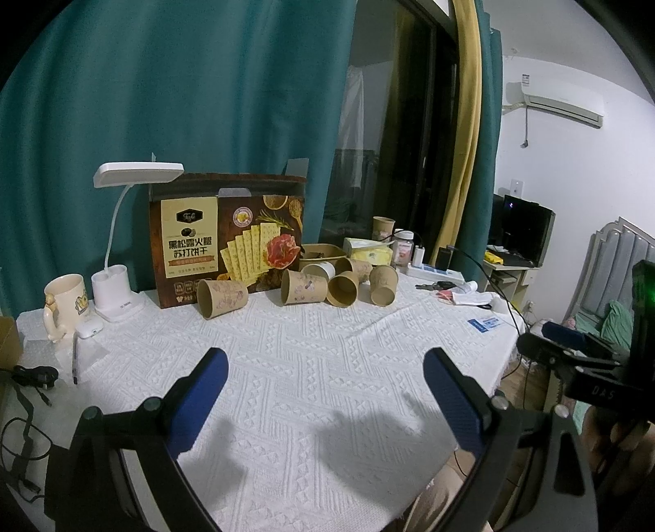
To stop the white desk lamp from being pushed sideways into the brown paper cup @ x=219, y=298, which side of the white desk lamp should a stopper go on, left or right, as the camera sees it? Answer in JSON.
=> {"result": "right"}
A horizontal scan of the image sees the brown paper cup before the white desk lamp. At which edge, right or left, does the scan finish? Answer in JSON.
=> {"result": "left"}
